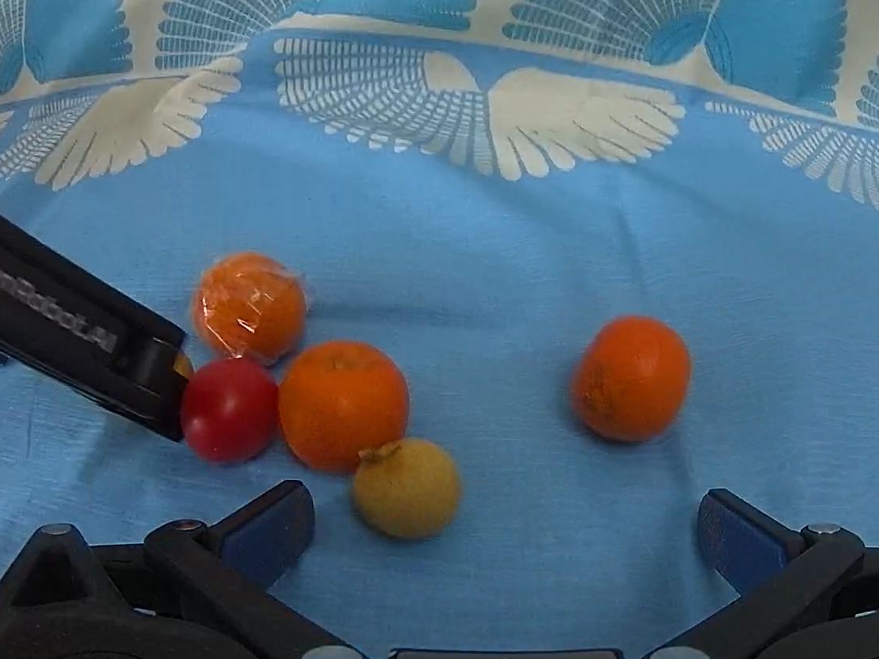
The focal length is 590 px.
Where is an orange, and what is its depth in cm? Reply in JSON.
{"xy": [344, 394], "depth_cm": 14.7}
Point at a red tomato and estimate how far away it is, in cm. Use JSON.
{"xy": [230, 397], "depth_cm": 14.4}
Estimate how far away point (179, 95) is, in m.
0.34
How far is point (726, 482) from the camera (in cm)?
15.7
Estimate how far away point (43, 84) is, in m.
0.36
